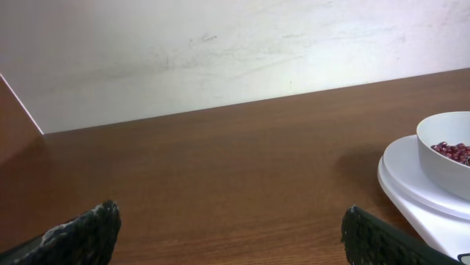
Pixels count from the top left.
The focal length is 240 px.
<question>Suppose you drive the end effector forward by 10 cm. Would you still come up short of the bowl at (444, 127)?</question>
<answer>yes</answer>
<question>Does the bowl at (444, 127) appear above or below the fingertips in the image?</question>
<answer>above</answer>
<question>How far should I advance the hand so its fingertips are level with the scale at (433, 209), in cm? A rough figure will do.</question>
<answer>11 cm</answer>
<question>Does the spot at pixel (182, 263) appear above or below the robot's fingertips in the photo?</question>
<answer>below</answer>
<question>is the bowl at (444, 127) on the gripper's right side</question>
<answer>yes</answer>
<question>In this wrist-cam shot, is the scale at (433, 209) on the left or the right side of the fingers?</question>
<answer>right</answer>
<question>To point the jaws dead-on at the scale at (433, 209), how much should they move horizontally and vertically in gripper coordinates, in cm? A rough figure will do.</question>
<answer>right: 20 cm and down: 10 cm</answer>
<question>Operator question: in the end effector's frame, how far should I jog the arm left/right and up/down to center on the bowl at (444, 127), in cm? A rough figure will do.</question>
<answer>right: 26 cm and down: 5 cm</answer>
